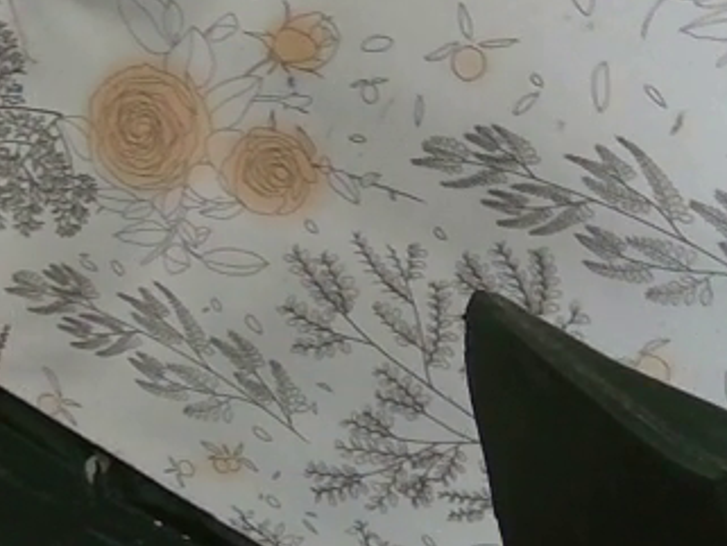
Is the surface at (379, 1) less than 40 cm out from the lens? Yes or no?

Yes.

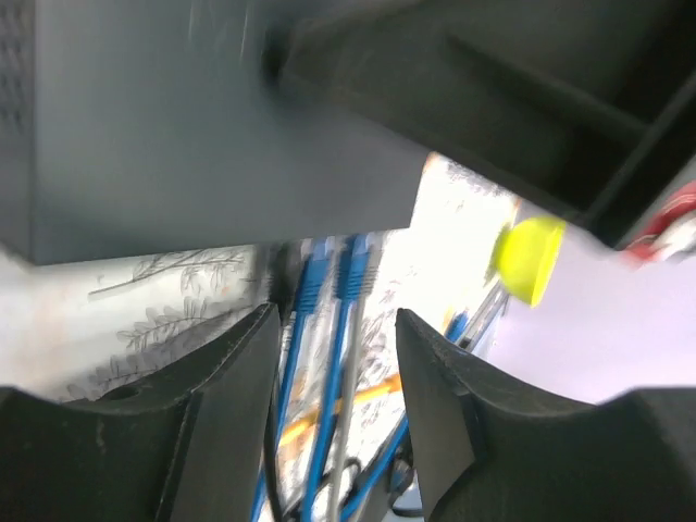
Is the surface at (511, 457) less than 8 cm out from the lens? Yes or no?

Yes.

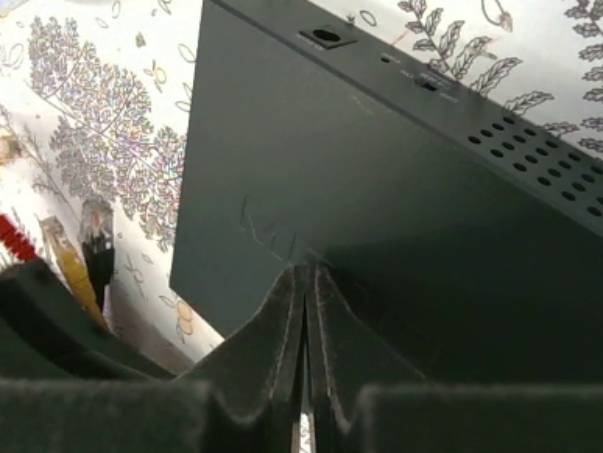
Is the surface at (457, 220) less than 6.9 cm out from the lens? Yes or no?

No.

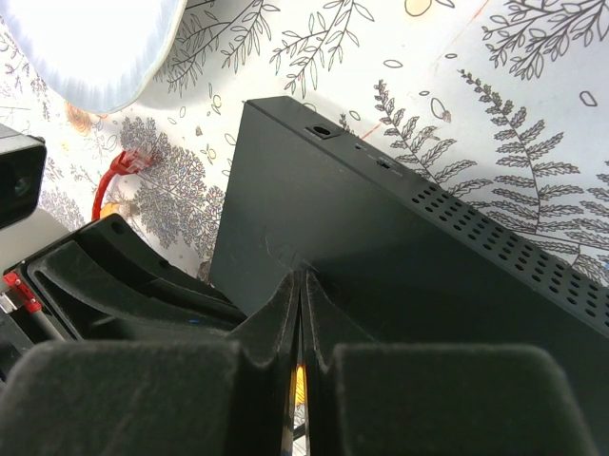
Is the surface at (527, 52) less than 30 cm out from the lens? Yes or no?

Yes.

